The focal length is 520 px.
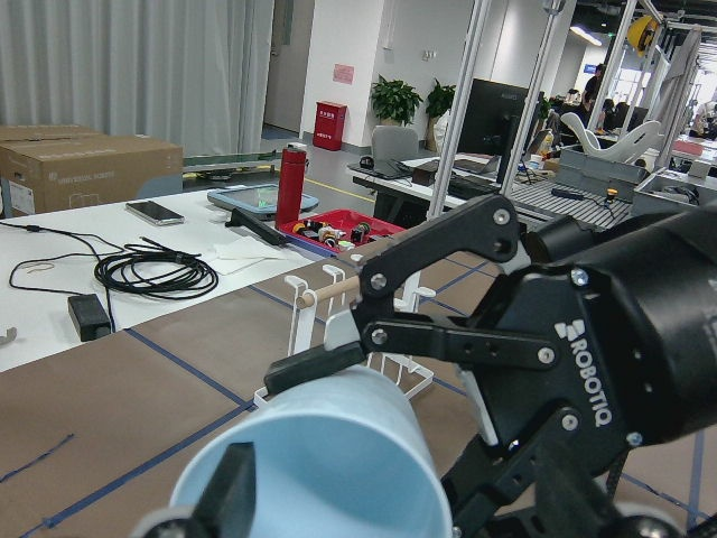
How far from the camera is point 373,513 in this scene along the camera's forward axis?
0.600 feet

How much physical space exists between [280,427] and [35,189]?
2.947 metres

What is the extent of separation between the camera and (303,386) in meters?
0.173

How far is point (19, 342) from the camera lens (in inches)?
31.04

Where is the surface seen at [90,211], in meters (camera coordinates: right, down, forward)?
(-0.692, -0.153, 1.326)

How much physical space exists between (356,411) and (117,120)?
4.100 m

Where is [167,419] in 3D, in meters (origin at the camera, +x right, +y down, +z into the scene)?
(-0.219, 0.168, 0.587)

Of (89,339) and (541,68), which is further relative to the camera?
(541,68)

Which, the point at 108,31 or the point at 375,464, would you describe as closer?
the point at 375,464

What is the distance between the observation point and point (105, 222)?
1.274 m

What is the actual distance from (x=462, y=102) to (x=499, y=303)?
124.0cm

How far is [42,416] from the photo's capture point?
558 millimetres

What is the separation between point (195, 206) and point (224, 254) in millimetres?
351

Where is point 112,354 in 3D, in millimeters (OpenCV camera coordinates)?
(-325, 109, 678)

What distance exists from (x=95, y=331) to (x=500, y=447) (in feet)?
2.589

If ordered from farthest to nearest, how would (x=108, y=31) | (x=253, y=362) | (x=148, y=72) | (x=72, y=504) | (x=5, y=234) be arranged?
(x=148, y=72)
(x=108, y=31)
(x=5, y=234)
(x=253, y=362)
(x=72, y=504)

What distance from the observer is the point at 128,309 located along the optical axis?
930mm

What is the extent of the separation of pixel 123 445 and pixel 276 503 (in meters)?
0.439

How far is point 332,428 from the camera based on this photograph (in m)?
0.185

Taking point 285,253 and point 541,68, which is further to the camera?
point 541,68

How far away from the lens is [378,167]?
2313 millimetres

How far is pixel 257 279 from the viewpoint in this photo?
1.130 metres

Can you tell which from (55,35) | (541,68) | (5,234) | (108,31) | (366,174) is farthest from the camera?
(108,31)
